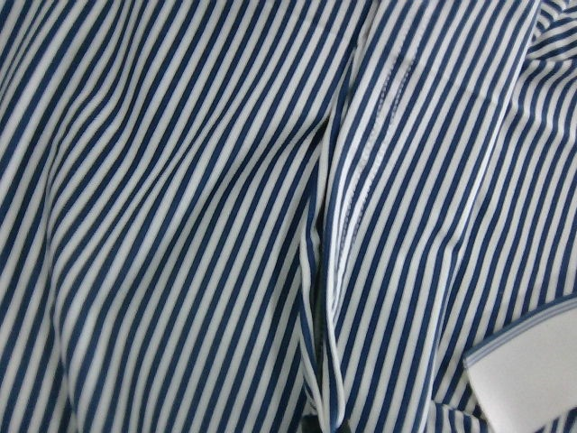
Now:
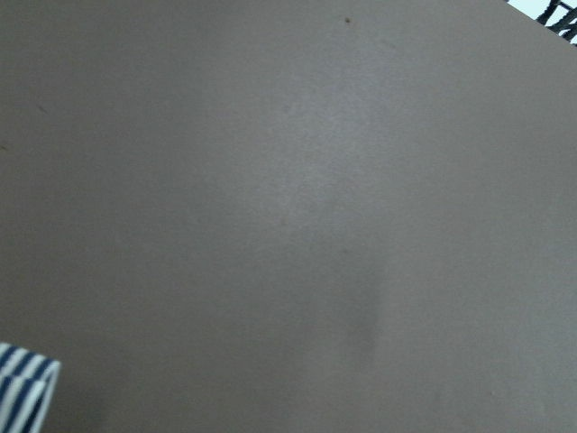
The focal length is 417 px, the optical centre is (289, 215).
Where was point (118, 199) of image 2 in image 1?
out of view
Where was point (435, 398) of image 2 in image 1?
out of view
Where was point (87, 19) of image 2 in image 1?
out of view
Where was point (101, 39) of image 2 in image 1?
out of view
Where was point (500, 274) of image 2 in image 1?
out of view
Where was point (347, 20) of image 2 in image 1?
out of view
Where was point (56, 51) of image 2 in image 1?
out of view
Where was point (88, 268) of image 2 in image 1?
out of view
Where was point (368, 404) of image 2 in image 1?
out of view
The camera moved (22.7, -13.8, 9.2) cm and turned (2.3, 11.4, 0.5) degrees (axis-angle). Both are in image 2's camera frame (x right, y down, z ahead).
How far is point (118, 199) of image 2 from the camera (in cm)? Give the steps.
Same point in image 1: out of view, so can't triangulate
Depth by eye ≈ 17.5 cm
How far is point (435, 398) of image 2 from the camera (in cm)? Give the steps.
Same point in image 1: out of view, so can't triangulate
Depth by eye ≈ 20.3 cm
